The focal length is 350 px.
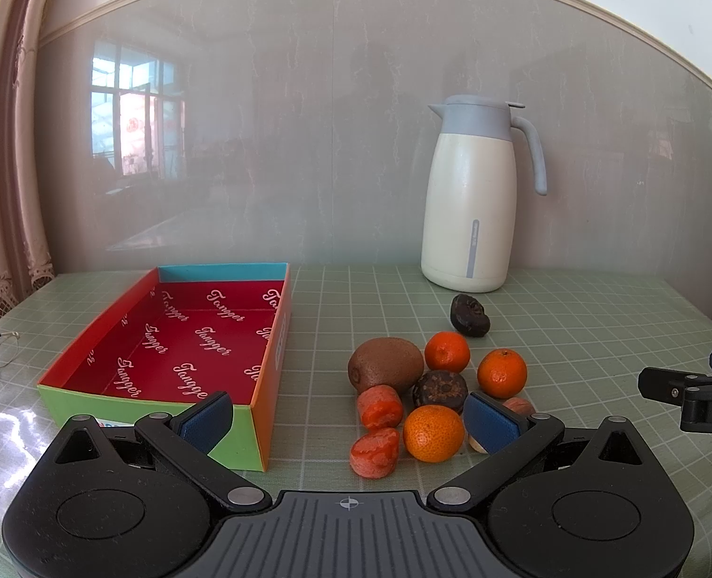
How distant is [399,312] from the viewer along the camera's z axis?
413mm

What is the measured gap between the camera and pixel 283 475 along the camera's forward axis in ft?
0.646

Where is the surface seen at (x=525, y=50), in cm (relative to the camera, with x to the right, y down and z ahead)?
(28.8, -41.3, 44.8)

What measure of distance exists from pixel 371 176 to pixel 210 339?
349 mm

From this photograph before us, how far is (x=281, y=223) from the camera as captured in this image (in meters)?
0.562

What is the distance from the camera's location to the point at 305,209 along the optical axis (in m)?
0.555

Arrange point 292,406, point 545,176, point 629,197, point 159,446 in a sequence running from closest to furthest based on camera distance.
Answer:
point 159,446, point 292,406, point 545,176, point 629,197

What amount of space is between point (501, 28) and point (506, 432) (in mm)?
625

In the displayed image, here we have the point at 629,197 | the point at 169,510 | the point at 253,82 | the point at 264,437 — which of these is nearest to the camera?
the point at 169,510

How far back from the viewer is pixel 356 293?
0.462 metres

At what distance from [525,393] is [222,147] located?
1.778ft

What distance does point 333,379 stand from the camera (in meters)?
0.294

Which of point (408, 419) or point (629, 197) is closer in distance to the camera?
point (408, 419)

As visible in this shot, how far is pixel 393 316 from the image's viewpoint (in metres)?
0.403

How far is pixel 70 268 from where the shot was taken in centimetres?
57.3

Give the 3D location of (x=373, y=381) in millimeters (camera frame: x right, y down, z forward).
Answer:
(13, 67, 250)

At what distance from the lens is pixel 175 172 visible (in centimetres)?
52.4

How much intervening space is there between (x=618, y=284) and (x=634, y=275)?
116 millimetres

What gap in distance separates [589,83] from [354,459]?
2.308 feet

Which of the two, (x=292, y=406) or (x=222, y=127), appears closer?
(x=292, y=406)

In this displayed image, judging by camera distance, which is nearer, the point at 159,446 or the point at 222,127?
the point at 159,446

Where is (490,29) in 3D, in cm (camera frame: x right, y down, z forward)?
(22.3, -43.6, 43.8)

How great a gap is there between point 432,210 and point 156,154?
46.7 cm
